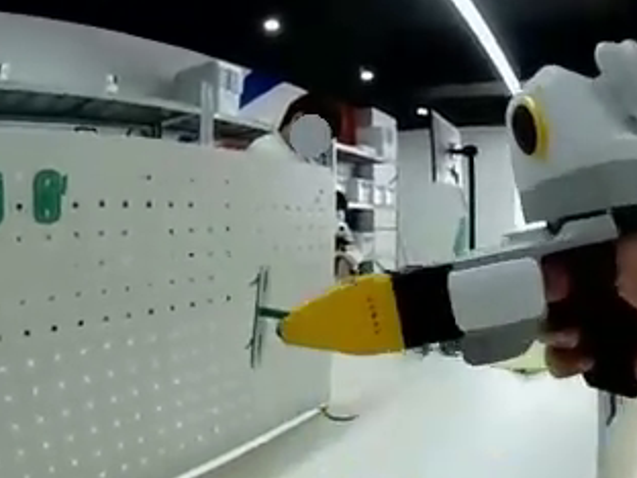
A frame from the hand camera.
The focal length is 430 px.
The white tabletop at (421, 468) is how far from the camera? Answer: Close to 18.1 in.
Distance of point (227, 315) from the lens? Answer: Approximately 18.6 in.
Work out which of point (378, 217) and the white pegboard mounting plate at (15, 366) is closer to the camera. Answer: Going with the white pegboard mounting plate at (15, 366).
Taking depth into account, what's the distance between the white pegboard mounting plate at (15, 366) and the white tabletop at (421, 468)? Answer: My estimate is 17.9 in.
